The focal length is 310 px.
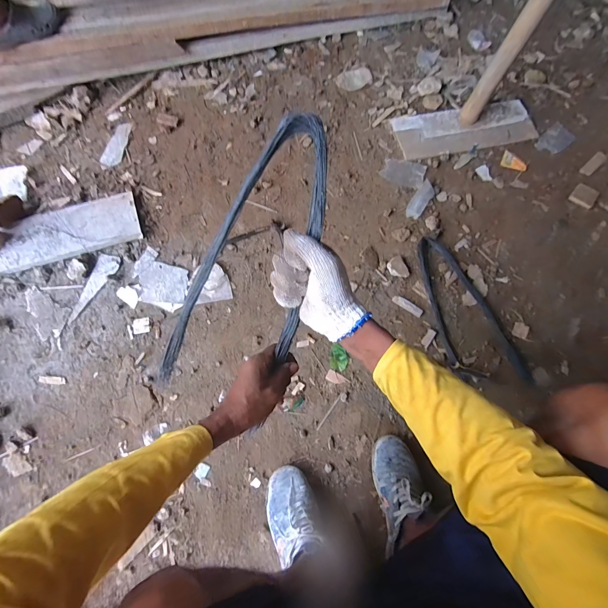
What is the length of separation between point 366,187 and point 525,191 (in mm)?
528

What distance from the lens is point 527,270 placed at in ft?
2.949

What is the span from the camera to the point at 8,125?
1029 mm

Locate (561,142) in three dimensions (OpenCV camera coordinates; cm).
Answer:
(93.2, -58.4, 113.0)

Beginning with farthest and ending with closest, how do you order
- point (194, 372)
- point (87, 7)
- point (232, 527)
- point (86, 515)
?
point (87, 7) → point (194, 372) → point (232, 527) → point (86, 515)

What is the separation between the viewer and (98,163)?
39.48 inches

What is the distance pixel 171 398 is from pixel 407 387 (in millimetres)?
618

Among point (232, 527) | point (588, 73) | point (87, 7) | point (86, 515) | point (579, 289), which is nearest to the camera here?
point (86, 515)

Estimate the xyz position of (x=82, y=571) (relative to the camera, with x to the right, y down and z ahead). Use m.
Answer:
(-0.188, 0.227, 0.264)

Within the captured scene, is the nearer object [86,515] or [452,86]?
[86,515]

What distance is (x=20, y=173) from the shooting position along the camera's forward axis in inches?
38.06

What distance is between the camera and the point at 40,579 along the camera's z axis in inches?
9.41

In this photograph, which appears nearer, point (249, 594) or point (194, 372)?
point (249, 594)

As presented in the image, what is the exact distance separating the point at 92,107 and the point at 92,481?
1.279 m

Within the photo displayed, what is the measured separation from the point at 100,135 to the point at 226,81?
18.87 inches

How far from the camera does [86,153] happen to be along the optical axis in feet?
3.335

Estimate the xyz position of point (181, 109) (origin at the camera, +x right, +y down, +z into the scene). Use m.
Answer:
(-0.427, -0.679, 1.091)

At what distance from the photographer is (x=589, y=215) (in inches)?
38.41

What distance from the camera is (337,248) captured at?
0.934 metres

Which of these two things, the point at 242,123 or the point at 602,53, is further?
the point at 602,53

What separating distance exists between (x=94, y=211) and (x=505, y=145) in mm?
1373

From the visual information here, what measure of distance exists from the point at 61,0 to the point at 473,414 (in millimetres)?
1632

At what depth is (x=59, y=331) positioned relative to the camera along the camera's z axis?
2.661ft
